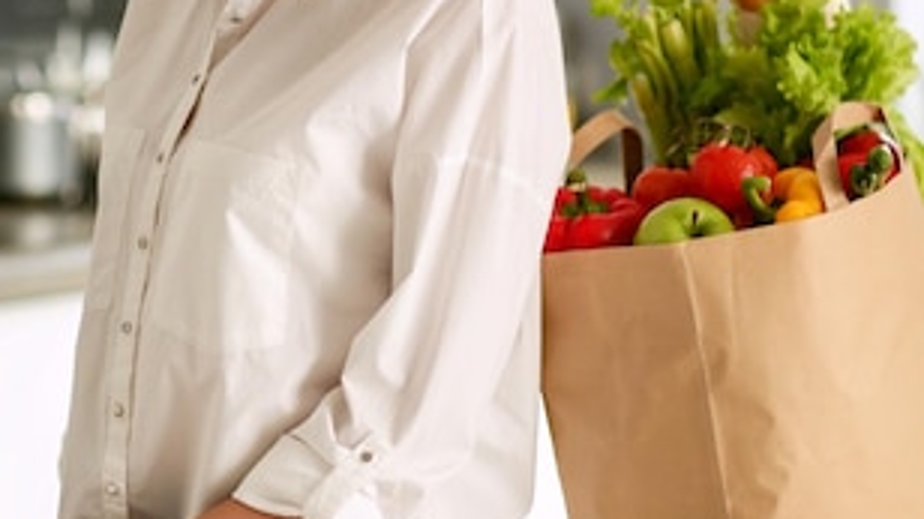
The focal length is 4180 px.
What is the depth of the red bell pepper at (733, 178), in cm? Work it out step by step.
Edge pixels: (687, 173), (776, 173)
Physical size ≈ 6.2 cm
Size in the image = 776 − 687 = 89 px
Depth = focal length × physical size / size in the image = 4180 × 6.2 / 89 = 291.2 cm
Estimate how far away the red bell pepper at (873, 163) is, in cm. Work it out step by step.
Edge pixels: (862, 126), (862, 198)
Physical size ≈ 5.0 cm
Size in the image = 198 − 126 = 72 px
Depth = focal length × physical size / size in the image = 4180 × 5.0 / 72 = 290.3 cm
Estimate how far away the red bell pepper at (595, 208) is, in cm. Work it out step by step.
Edge pixels: (552, 211), (646, 211)
Physical size ≈ 6.6 cm
Size in the image = 646 − 552 = 94 px
Depth = focal length × physical size / size in the image = 4180 × 6.6 / 94 = 293.5 cm
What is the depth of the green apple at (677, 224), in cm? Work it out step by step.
Edge pixels: (632, 240), (732, 221)
Physical size ≈ 6.8 cm
Size in the image = √((732 − 632)² + (240 − 221)²) = 102 px
Depth = focal length × physical size / size in the image = 4180 × 6.8 / 102 = 278.7 cm
